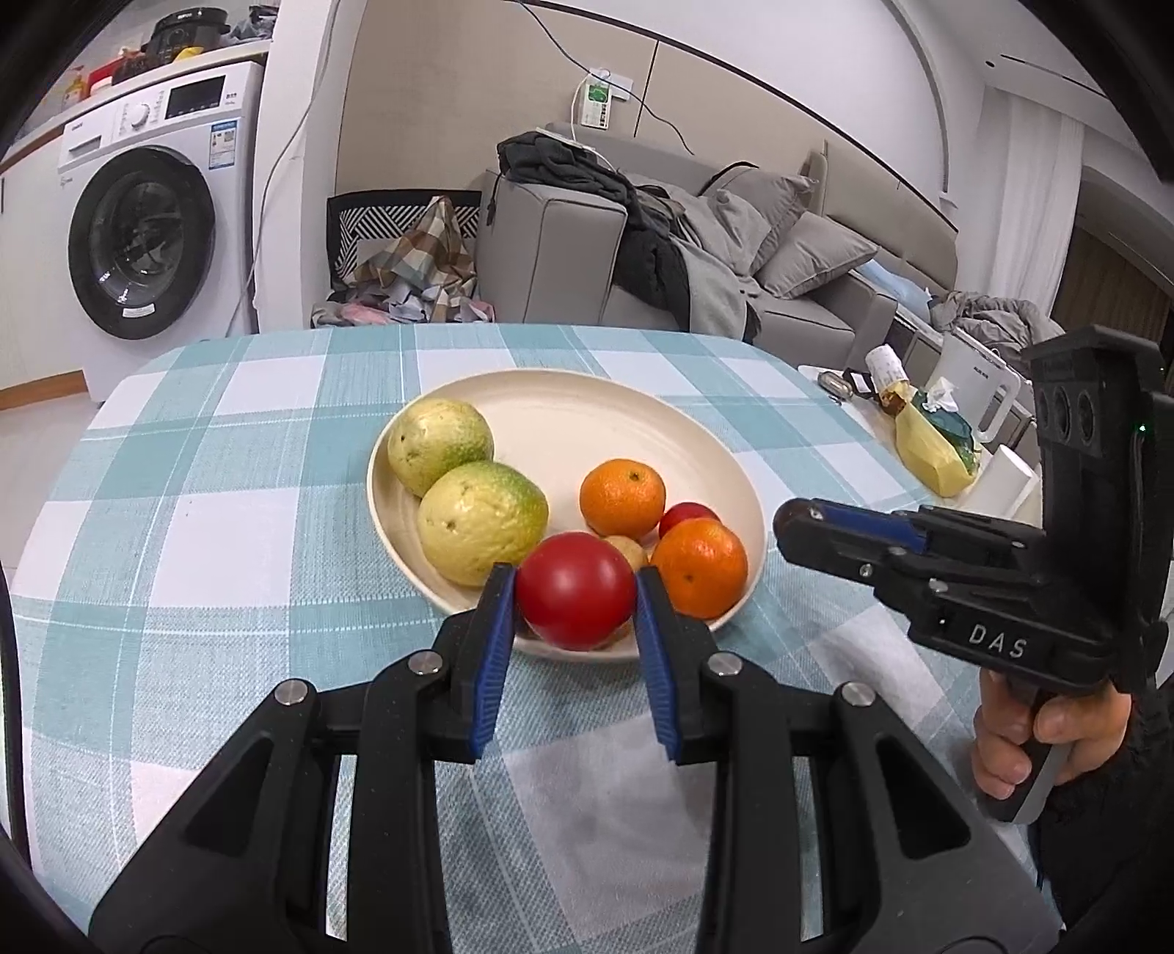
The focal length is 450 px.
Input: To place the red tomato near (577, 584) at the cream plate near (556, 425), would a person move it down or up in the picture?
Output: up
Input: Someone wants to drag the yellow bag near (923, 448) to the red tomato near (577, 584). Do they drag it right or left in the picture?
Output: left
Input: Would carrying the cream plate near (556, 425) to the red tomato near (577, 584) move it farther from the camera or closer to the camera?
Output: closer
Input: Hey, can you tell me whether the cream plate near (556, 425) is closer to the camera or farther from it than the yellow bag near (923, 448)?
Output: closer
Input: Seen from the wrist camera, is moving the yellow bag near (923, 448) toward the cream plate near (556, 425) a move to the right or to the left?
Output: left
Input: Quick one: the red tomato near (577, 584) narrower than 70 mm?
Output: yes
